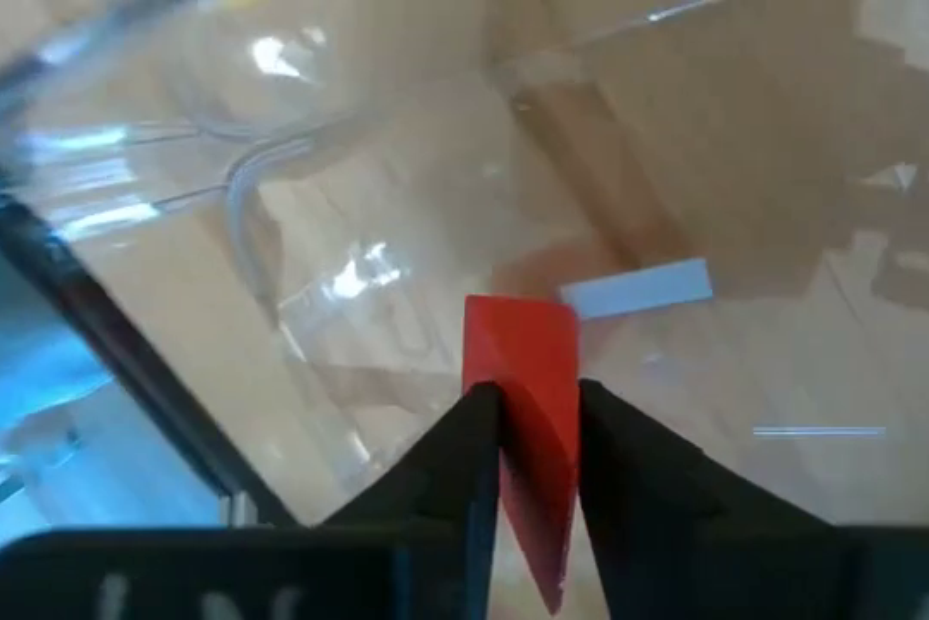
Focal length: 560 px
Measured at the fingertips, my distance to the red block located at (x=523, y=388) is 19 mm.
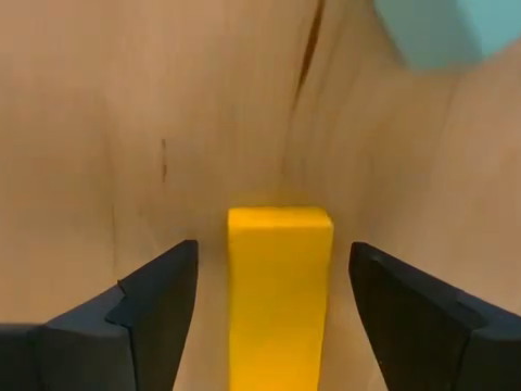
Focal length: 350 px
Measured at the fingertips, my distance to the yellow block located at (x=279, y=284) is 11 mm.
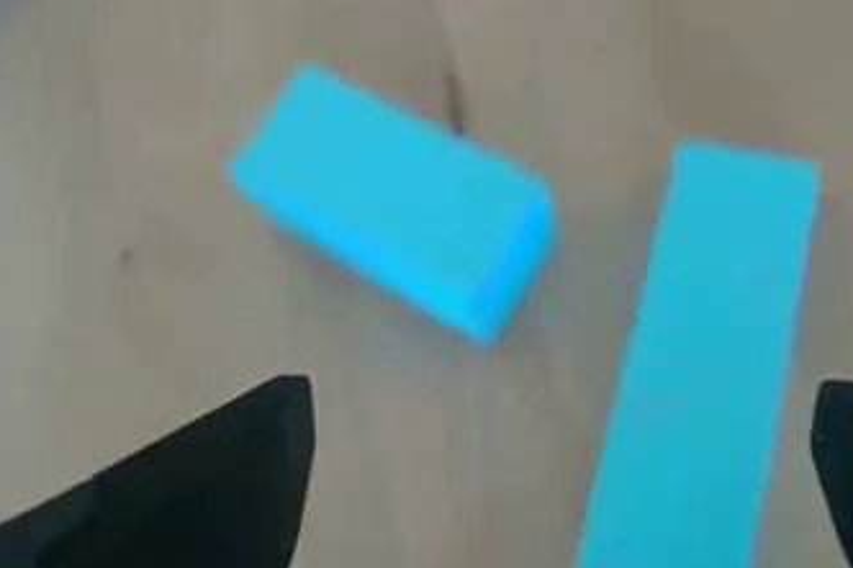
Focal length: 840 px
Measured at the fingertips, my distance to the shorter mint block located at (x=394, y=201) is 82 mm.
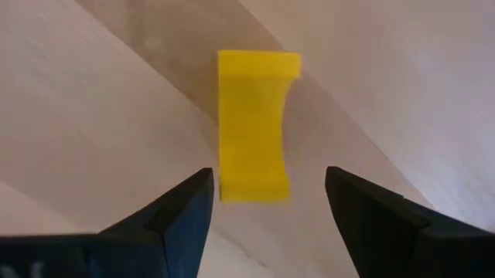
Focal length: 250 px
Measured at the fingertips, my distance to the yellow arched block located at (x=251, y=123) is 26 mm.
